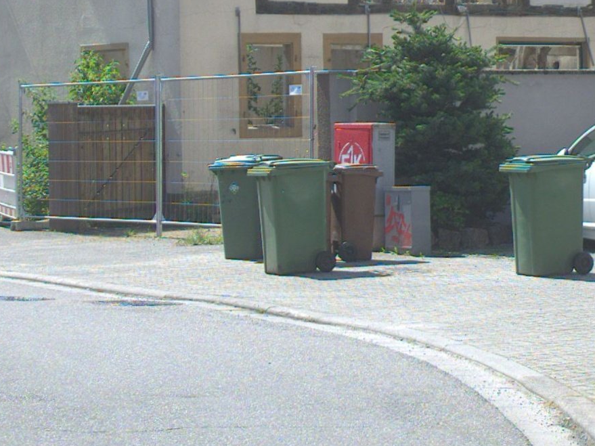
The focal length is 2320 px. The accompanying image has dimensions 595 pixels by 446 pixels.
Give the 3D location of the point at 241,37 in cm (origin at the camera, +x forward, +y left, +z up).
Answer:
(3212, 77, 256)

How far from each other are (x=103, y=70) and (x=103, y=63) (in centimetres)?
13

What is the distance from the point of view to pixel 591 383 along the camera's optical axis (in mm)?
13255

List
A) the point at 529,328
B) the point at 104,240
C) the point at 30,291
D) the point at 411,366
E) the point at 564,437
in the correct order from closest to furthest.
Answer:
1. the point at 564,437
2. the point at 411,366
3. the point at 529,328
4. the point at 30,291
5. the point at 104,240

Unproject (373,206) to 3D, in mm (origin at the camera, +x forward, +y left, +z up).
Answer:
(23320, -768, 169)

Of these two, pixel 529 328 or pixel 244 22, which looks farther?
pixel 244 22

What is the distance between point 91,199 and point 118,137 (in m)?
1.01

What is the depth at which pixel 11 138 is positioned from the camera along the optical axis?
36.4 metres

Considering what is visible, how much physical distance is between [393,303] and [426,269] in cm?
286

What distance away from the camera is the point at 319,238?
21942 millimetres

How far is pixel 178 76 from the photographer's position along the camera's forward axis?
28858 mm

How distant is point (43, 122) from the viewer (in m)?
31.7

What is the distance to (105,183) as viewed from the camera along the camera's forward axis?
1241 inches

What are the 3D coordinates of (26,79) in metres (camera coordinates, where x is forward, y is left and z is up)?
(35.96, 4.20, 2.21)

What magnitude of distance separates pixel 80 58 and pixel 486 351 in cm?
2022

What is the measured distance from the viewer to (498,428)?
11.5 meters

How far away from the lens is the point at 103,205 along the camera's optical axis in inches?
1234

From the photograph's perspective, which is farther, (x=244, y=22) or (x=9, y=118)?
(x=9, y=118)

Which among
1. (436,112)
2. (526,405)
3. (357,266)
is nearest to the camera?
(526,405)

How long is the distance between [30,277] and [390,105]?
16.7 feet

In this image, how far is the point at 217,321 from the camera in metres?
17.7

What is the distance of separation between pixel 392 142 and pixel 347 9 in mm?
8805
